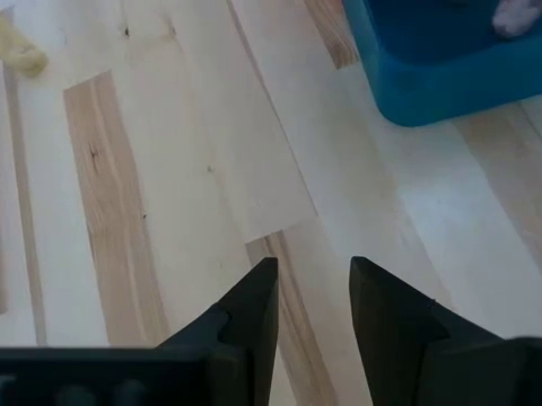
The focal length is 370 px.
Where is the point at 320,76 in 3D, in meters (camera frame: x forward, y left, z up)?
(0.224, -0.030, 0.077)

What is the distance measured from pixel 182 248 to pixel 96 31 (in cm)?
18.2

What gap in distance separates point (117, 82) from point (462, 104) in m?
0.216

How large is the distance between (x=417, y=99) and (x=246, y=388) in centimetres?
15.4

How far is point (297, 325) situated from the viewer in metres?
0.185

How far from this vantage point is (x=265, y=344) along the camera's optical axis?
7.8 cm

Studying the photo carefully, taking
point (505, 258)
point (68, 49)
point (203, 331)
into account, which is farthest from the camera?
point (68, 49)

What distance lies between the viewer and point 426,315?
0.066 metres

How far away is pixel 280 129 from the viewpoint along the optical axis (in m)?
0.219

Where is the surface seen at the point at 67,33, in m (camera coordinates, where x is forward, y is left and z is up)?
(0.276, 0.153, 0.127)

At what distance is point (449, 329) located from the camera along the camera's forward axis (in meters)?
0.061

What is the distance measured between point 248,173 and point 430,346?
16.8 cm

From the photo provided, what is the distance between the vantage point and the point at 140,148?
234mm

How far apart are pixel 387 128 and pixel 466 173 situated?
0.048 metres

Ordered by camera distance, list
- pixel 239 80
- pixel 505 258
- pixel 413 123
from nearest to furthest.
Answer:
1. pixel 505 258
2. pixel 413 123
3. pixel 239 80

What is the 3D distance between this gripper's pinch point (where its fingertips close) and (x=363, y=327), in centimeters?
2.5

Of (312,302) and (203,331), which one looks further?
(312,302)

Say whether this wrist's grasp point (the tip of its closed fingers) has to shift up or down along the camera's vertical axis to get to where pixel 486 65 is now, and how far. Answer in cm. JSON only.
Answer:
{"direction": "up", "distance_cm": 7.7}

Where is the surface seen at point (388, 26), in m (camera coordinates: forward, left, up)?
(0.225, -0.073, 0.109)

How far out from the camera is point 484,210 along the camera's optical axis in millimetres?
183

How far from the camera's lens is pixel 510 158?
18.7 cm

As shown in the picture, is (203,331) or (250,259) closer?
(203,331)

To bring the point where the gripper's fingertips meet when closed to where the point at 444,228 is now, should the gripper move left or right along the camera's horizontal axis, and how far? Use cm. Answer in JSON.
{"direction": "right", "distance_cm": 7.6}

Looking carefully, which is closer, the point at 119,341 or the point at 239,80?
the point at 119,341

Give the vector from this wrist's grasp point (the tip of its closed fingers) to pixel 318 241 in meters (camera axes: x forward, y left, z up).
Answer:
(0.087, -0.013, 0.000)

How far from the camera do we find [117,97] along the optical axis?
249 mm

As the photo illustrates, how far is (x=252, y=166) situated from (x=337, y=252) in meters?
0.070
